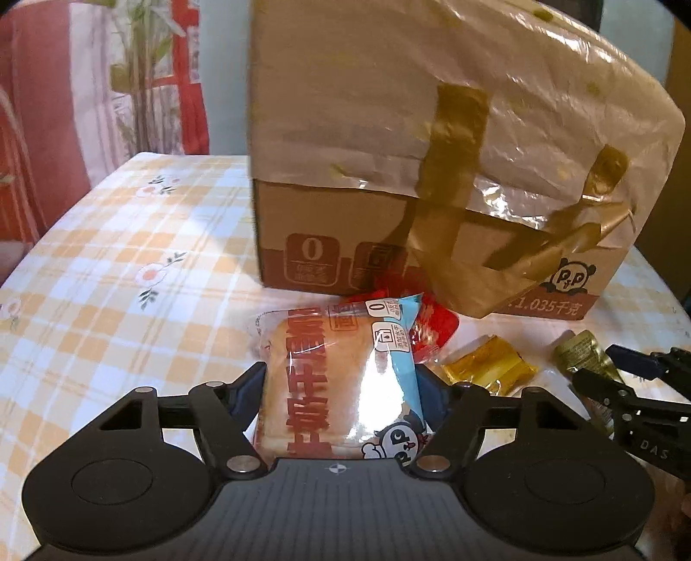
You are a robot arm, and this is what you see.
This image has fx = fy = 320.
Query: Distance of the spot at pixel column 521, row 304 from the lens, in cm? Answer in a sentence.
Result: The z-distance from the camera to the spot at pixel column 521, row 304 is 23.0 cm.
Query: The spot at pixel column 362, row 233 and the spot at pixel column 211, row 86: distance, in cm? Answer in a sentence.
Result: A straight line from the spot at pixel column 362, row 233 to the spot at pixel column 211, row 86 would be 99.9 cm long.
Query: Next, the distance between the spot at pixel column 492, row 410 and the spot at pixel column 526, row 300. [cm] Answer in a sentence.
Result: Measured point to point, the spot at pixel column 492, row 410 and the spot at pixel column 526, row 300 are 18.0 cm apart.
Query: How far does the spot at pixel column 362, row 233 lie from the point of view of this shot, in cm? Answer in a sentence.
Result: The camera sees the spot at pixel column 362, row 233 at a depth of 19.7 cm.
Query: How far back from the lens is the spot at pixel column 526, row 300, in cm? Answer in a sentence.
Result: The picture puts the spot at pixel column 526, row 300 at a depth of 22.7 cm.
